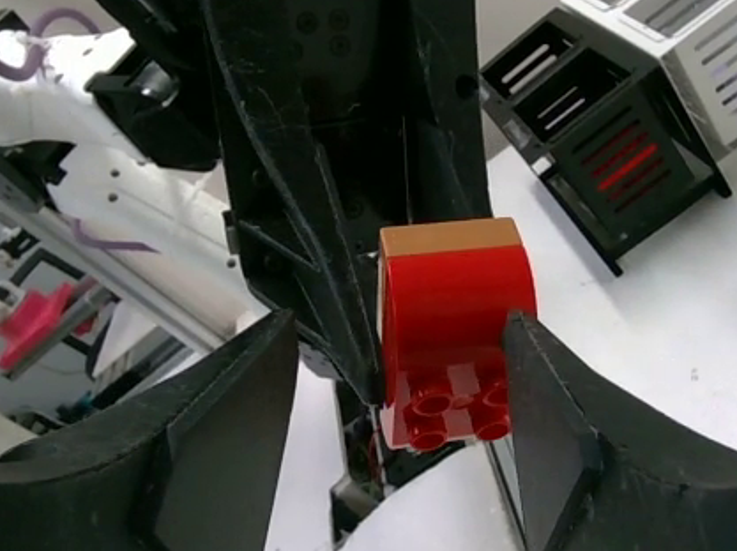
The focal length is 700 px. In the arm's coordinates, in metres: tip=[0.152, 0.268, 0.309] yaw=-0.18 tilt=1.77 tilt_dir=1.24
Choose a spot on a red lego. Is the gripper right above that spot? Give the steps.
Red lego: at (455, 331)
Spot straight below the gripper: (439, 365)
Offset right in the picture ≈ 0.009 m
Offset up in the picture ≈ -0.001 m
Picture right, in the arm's axes = (cos(yaw), sin(yaw)) = (cos(-0.18), sin(-0.18)) = (0.984, -0.179)
Picture up, in the arm's axes = (-sin(yaw), cos(yaw)) = (0.179, 0.984)
Move = offset right × picture right + offset up × picture up = 0.009 × (0.984, -0.179) + (-0.001) × (0.179, 0.984) = (0.009, -0.003) m
New position = tip + move = (0.152, 0.268) + (0.009, -0.003) = (0.161, 0.265) m
Distance to move = √(0.009² + (-0.003)²) = 0.009 m
Lined up (within 0.02 m)? 0.009 < 0.02, so yes
